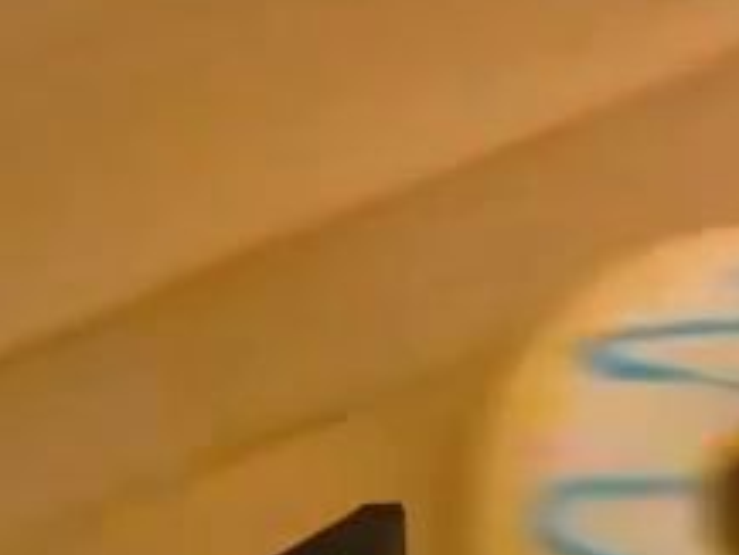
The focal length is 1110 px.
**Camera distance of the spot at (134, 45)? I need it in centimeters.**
19.0 centimeters

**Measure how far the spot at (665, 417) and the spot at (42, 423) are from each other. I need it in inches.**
3.6 inches

